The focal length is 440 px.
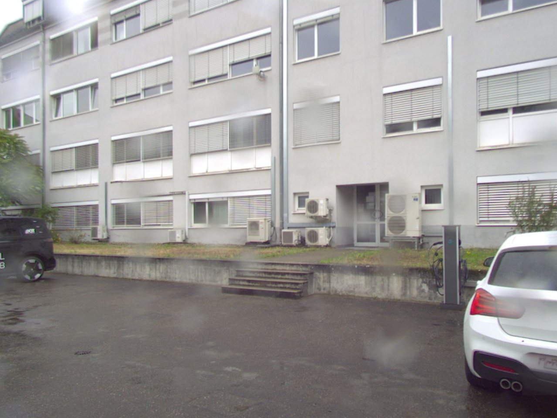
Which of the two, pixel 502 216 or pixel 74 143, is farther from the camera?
pixel 74 143

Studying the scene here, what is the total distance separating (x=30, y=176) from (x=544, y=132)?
2183 centimetres

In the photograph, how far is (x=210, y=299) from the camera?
36.3 ft

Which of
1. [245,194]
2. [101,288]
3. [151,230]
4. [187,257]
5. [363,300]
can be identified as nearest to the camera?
[363,300]

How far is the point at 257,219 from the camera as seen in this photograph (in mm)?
16469

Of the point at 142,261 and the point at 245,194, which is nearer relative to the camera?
the point at 142,261

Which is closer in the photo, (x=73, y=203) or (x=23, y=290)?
(x=23, y=290)

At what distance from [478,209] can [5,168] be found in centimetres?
2116

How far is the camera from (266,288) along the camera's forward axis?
31.4ft

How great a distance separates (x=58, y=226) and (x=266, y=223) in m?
14.2

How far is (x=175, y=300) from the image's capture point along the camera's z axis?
1161 centimetres

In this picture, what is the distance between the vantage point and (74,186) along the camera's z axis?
23.6 metres

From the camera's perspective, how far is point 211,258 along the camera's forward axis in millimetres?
11460

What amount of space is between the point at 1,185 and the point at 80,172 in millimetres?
3873

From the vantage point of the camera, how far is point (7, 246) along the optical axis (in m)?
11.9

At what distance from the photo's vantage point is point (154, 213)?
20.1m

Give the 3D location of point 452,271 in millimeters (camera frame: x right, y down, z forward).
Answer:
(3079, 1079, 7641)

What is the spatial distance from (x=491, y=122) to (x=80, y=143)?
19.6m

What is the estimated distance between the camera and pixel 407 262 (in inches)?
368

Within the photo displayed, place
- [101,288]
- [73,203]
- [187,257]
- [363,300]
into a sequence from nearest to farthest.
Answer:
[363,300]
[101,288]
[187,257]
[73,203]

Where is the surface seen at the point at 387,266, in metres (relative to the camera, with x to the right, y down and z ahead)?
(2.20, 1.13, 8.71)

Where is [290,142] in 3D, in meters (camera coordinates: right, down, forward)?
(0.43, -2.39, 16.34)

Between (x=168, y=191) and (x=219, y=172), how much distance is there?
115 inches
